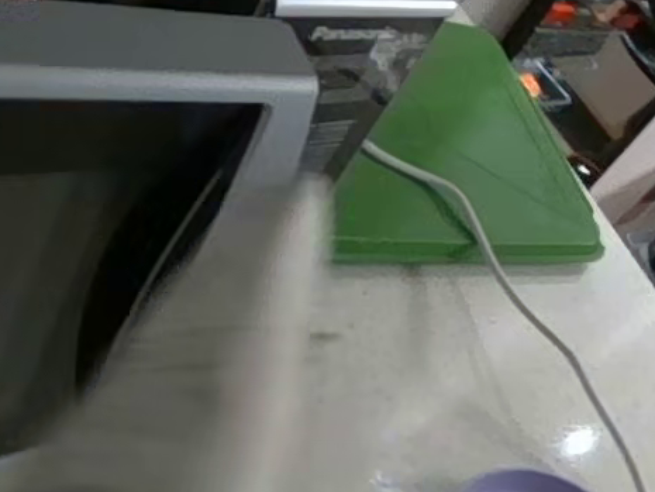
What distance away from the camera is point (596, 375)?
71.9cm

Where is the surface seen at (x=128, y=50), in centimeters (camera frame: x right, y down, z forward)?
(-5.6, -5.8, 28.2)

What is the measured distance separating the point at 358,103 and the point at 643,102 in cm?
144.6

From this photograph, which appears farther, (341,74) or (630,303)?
(630,303)

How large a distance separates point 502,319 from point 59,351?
0.390 metres

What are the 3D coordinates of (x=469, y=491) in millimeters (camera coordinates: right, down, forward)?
(90, 154, 560)

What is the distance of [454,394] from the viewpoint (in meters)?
0.645

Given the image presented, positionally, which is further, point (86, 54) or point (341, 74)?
point (341, 74)

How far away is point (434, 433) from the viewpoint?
61.6 centimetres

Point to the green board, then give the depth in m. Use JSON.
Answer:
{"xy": [461, 161], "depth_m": 0.779}

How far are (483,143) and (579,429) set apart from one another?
27.5 cm

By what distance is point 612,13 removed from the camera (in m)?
1.483

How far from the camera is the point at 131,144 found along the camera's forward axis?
30.7 centimetres

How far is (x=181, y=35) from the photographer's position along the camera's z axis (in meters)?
0.296

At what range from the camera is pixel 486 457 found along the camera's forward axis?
0.623m

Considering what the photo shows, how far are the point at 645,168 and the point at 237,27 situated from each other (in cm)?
146.3

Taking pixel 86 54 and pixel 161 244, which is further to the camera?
pixel 161 244

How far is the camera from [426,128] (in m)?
0.787
